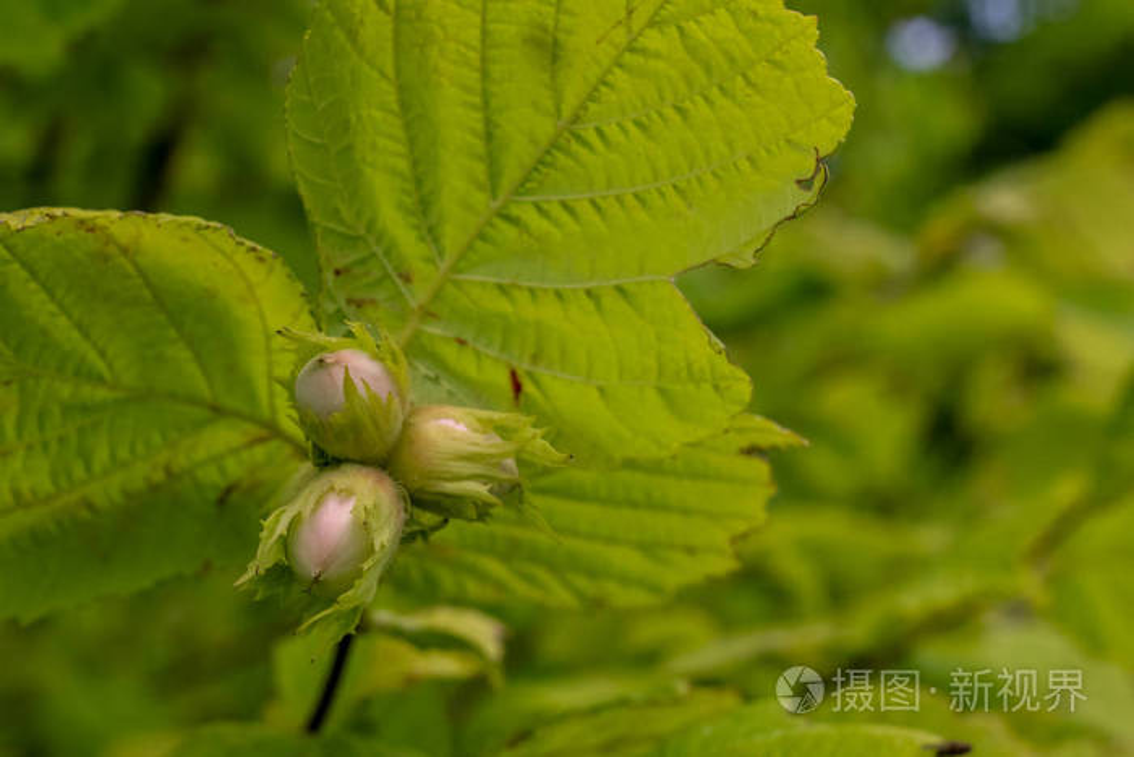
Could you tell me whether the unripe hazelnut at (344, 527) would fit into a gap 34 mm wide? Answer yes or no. Yes.
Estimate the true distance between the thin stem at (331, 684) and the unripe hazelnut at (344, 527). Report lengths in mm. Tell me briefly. Going straight from the thin stem at (331, 684) to the unripe hazelnut at (344, 527) covers 68 mm.
